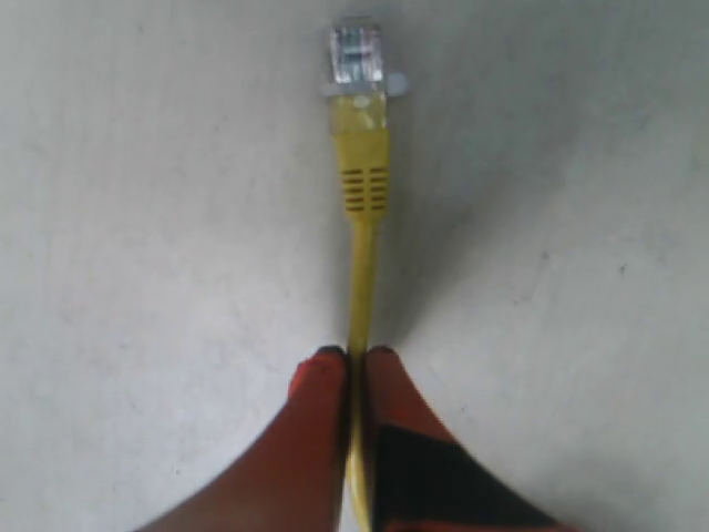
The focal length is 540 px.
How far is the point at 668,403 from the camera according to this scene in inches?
5.44

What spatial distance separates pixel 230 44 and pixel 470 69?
52 mm

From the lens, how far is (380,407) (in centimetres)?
8.9

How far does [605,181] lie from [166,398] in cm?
12.0

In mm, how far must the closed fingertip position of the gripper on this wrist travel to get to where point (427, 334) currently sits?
25

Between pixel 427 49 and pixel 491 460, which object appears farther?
pixel 491 460

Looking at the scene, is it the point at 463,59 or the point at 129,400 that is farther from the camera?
the point at 129,400

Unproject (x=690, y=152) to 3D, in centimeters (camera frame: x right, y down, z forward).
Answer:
(7.5, -2.0, 12.2)

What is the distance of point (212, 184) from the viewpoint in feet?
0.417

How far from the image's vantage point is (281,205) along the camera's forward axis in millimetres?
128

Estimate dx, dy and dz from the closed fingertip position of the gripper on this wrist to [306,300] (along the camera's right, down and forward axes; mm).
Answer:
(-13, -17, 15)

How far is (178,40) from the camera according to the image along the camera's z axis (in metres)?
0.119

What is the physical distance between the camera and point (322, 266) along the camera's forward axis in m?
0.132

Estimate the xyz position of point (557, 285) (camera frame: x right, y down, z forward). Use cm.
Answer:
(4.9, 1.0, 13.1)

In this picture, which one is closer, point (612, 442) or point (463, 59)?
point (463, 59)

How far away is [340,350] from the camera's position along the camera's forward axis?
0.113 meters

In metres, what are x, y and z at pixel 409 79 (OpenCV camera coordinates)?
(0.012, -0.035, 0.119)

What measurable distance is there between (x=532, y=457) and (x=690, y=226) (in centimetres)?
6.9

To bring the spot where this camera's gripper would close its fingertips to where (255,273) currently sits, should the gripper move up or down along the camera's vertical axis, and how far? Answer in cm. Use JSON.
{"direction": "up", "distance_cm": 2.4}

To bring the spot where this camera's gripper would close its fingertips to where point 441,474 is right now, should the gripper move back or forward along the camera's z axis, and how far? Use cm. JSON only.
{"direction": "back", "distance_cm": 4.8}

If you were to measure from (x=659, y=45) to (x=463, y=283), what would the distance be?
0.215 feet

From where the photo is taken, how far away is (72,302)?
0.448ft

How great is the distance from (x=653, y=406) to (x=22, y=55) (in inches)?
6.70

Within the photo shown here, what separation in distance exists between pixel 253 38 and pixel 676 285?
0.112 meters

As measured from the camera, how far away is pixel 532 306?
0.435ft
